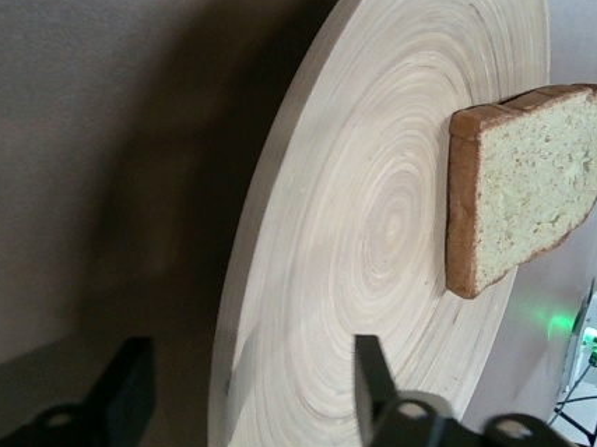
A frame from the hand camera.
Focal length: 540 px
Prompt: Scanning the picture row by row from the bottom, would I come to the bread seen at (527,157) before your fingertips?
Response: no

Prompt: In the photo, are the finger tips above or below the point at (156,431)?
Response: above

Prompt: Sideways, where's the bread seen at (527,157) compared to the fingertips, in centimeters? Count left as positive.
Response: -15.0

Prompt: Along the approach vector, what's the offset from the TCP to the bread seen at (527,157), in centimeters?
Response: 15.7

